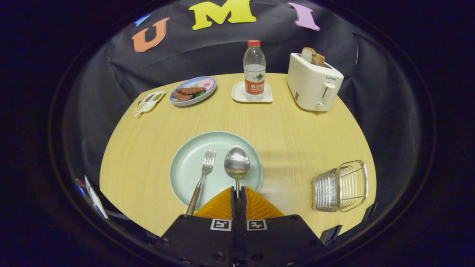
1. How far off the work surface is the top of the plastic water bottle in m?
Its top is 0.206m up.
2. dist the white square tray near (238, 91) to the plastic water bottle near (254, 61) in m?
I get 0.181m.
